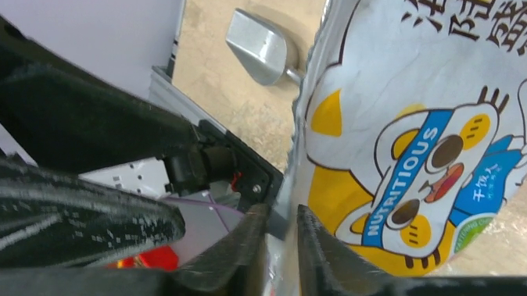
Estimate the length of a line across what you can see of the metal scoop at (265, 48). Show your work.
Actual size ≈ 7.9 cm
Opposite edges: (246, 68), (283, 31)
Apparent size = √((283 − 246)² + (68 − 31)²) = 52 px
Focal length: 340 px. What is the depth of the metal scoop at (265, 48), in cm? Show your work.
Distance from the camera = focal length × actual size / apparent size = 340 × 7.9 / 52 = 51.7 cm
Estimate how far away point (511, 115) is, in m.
0.192
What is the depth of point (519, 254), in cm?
34.6
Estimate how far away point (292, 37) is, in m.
0.484
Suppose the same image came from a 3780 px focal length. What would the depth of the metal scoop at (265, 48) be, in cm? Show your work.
Distance from the camera = focal length × actual size / apparent size = 3780 × 7.9 / 52 = 574.3 cm
